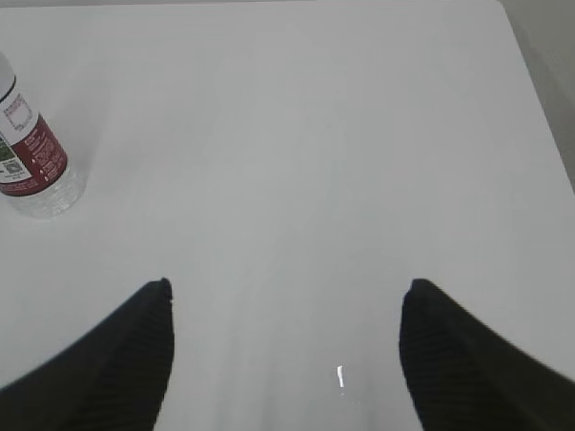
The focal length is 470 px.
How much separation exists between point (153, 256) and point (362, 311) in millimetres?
176

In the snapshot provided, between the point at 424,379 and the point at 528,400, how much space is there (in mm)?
33

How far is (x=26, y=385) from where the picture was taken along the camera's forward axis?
73mm

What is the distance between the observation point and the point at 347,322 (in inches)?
13.73

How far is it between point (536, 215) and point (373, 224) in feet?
0.44

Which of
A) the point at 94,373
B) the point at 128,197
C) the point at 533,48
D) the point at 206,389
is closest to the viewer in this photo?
the point at 94,373

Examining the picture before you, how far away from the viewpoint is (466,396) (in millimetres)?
84

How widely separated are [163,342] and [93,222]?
342mm

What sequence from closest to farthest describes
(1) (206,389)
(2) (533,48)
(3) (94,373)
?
(3) (94,373) → (1) (206,389) → (2) (533,48)

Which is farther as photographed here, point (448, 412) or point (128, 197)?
point (128, 197)

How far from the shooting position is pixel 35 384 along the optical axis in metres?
0.07

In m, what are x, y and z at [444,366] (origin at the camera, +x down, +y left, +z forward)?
(0.029, -0.030, 0.092)

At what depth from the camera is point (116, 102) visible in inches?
19.99

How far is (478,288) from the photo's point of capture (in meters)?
0.36

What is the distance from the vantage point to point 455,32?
1.785ft

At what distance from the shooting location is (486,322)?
344mm

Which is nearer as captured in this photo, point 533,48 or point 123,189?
point 123,189

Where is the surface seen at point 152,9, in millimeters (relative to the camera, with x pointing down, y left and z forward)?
(-273, 179, 612)

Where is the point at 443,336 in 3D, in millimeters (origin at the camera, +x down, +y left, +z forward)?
(23, -30, 93)

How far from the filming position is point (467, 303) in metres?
0.35

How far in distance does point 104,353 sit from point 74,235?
0.36 m

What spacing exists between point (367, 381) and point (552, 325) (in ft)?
0.46

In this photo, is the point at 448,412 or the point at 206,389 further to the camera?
the point at 206,389
